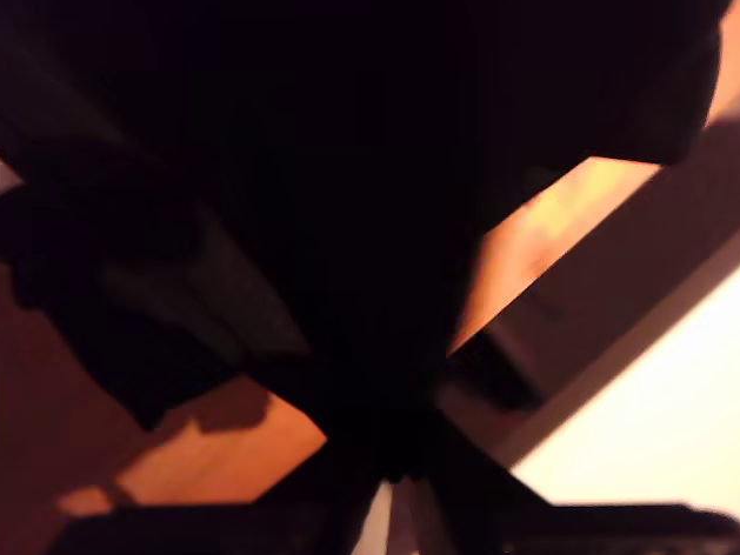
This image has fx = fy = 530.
<question>Find the distance between the spot at pixel (39, 168) and the camera. Use metres. No need to be exact. Answer in a sentence.</question>
<answer>It's about 0.17m away.</answer>
<question>how much further is the spot at pixel (728, 263) than the spot at pixel (92, 184) from the cam
Use metres. No need to be exact. Answer in a sentence.</question>
<answer>Depth difference is 0.10m.</answer>
<question>Measure how far the spot at pixel (728, 263) and the spot at pixel (102, 208) are from each other. Use metres. No need to be exact. Tell me briefly.</question>
<answer>roughly 0.29m</answer>
<question>How far does the camera sit from the spot at pixel (307, 440) in metres? No need to be exact. Answer in a sentence.</question>
<answer>The depth is 0.26m.</answer>
<question>How far from the spot at pixel (548, 331) is the spot at pixel (307, 440) in metres? No need to be exact. Tell me briefly.</question>
<answer>Looks like 0.13m.</answer>
<question>Find the distance between the spot at pixel (548, 331) and the camera. Use metres. No need to be exact. Tell me briefly.</question>
<answer>Depth: 0.27m.</answer>
<question>Where along the depth axis is the spot at pixel (102, 208), counting from the camera in metres? No need to be exact. Tell me briefly.</question>
<answer>Roughly 0.18m from the viewpoint.</answer>
<question>Let me know the depth of the spot at pixel (686, 445). Use metres. No need to be exact. Tell me briefly.</question>
<answer>Looks like 0.31m.</answer>
